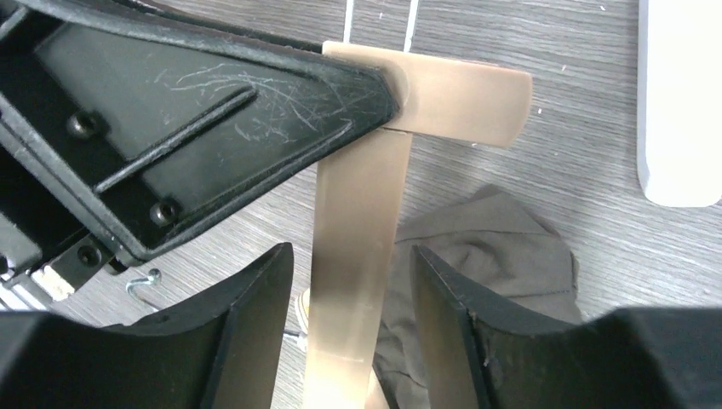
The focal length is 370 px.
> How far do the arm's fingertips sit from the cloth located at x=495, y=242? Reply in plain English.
The distance separating the cloth from the fingertips is 119 mm.
